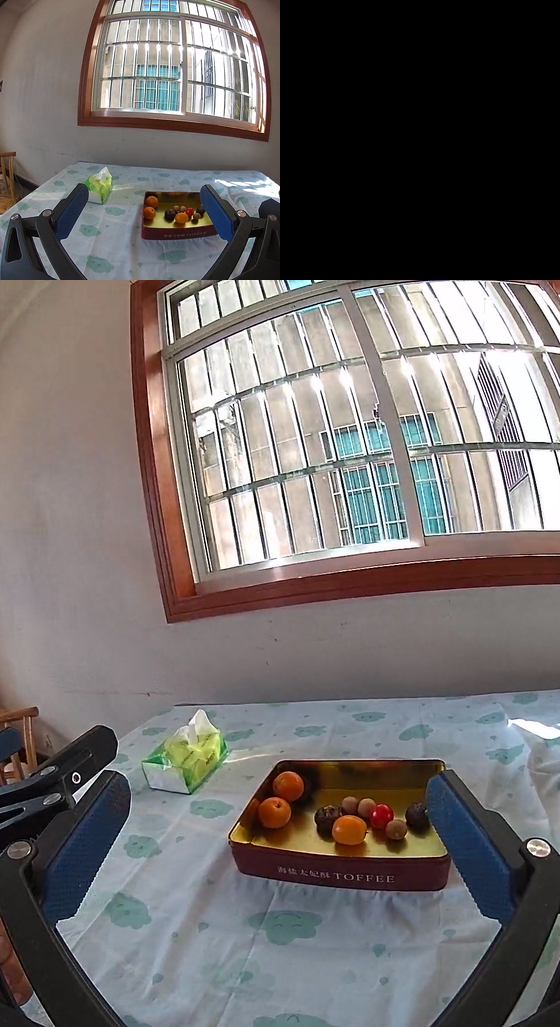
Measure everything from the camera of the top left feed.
Query: The dark red toffee tin seen at (178, 234) and point (178, 33): distance, in meters?
Result: About 1.374 meters.
Query: What's the camera's distance to point (237, 130), in meters?
Result: About 0.754 meters.
Query: Which would the camera see as farther away: the yellow-orange fruit seen at (181, 217) or point (145, 244)?
Result: The yellow-orange fruit seen at (181, 217).
Query: Checking: how far is the green tissue pack seen at (100, 185) from the yellow-orange fruit seen at (181, 217), in meters?
Result: About 0.297 meters.
Query: How far off is the green tissue pack seen at (100, 185) from whoever took this picture, in meters?
Result: About 0.448 meters.
